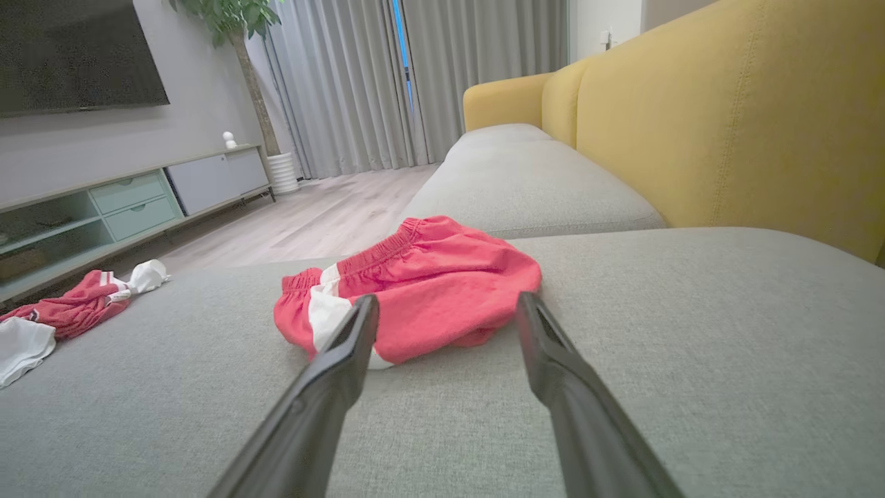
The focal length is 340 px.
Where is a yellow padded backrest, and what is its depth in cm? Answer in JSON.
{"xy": [733, 102], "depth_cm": 48.4}
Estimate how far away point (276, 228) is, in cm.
222.0
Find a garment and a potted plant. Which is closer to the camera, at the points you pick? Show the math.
Garment: pixel (446, 275), depth ≈ 27.8 cm
Potted plant: pixel (235, 18), depth ≈ 271.4 cm
Depths: 27.8 < 271.4
Closer to the camera: garment
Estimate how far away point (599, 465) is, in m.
0.060
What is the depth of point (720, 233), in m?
0.430
